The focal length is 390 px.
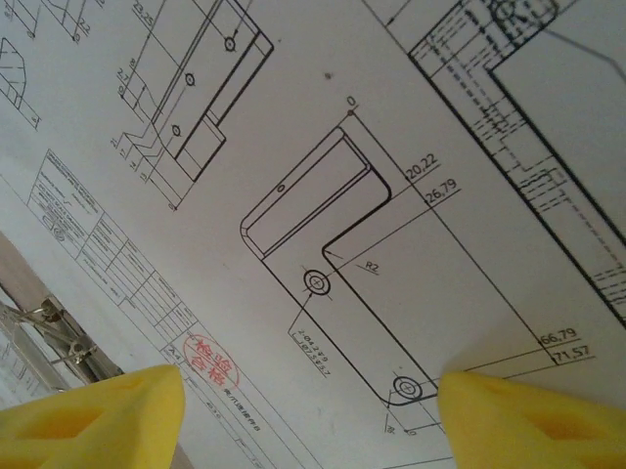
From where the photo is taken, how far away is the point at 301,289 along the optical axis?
9.9cm

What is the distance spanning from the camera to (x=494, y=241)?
0.230 ft

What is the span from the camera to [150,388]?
0.077 meters

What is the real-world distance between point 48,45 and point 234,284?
86mm

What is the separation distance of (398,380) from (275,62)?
7.9cm

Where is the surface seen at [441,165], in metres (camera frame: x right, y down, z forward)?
(0.023, -0.013, 0.069)

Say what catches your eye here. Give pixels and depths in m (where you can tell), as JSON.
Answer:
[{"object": "drawing sheet", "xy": [323, 176], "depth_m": 0.082}, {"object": "metal clip", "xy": [49, 327]}]

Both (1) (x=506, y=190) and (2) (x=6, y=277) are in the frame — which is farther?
(2) (x=6, y=277)

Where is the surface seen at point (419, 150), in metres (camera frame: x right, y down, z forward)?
(0.019, -0.016, 0.070)

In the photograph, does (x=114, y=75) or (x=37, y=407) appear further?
(x=114, y=75)

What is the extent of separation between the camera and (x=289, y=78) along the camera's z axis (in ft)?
0.251

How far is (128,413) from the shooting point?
0.069m

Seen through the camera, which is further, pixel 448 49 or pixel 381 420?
pixel 381 420

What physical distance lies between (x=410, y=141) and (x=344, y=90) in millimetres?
16

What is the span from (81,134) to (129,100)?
0.029 meters

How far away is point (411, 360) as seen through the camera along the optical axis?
3.60 inches

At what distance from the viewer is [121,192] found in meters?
0.121

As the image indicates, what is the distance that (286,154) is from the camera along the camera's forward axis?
84mm
